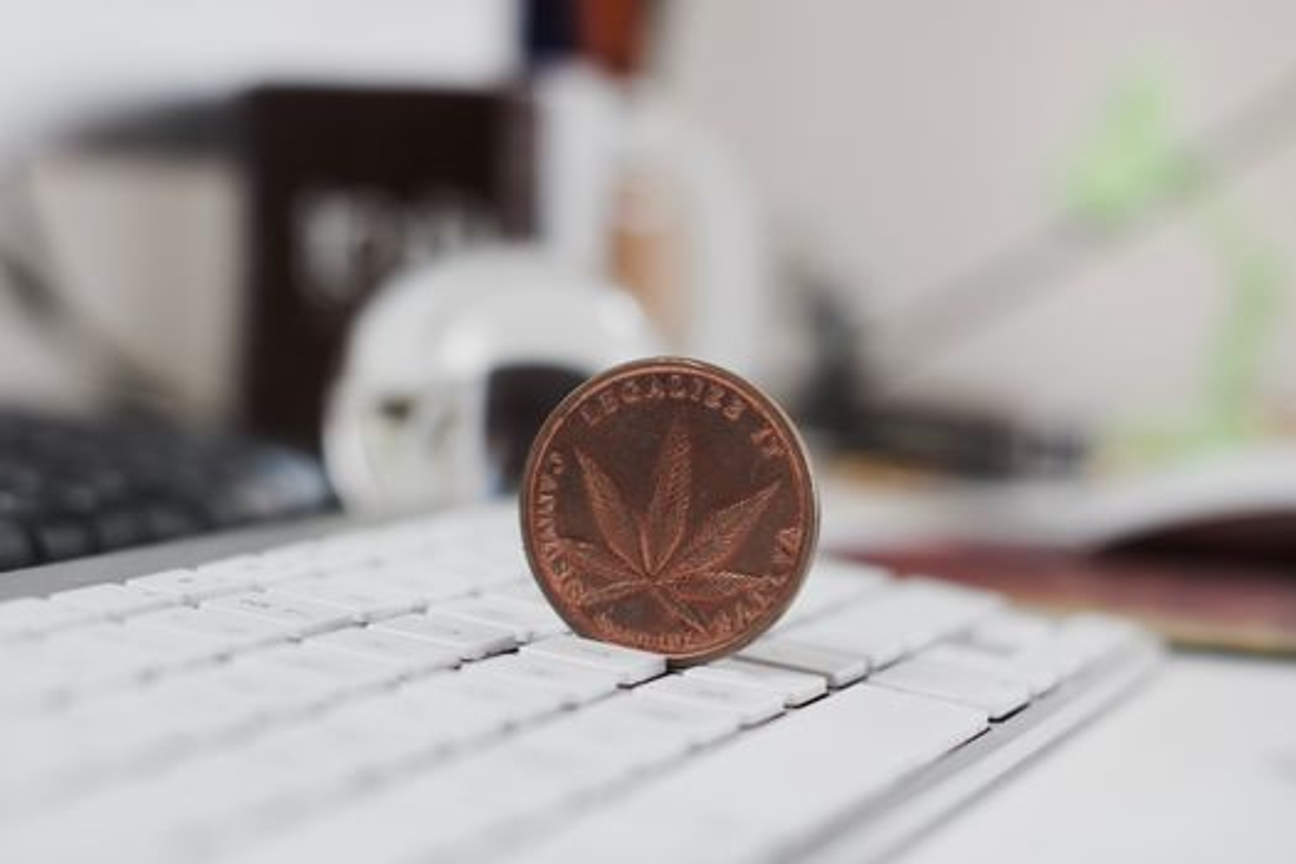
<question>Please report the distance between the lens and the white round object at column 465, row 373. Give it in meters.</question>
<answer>roughly 0.439 meters</answer>
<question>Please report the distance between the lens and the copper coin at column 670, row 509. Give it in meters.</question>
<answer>roughly 0.323 meters</answer>
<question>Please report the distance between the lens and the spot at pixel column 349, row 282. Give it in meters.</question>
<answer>roughly 0.535 meters</answer>
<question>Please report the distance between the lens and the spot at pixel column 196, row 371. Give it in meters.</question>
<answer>roughly 0.592 meters</answer>
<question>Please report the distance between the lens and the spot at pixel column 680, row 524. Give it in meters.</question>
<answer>roughly 0.322 meters</answer>
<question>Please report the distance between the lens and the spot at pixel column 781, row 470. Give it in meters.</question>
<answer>roughly 0.320 meters</answer>
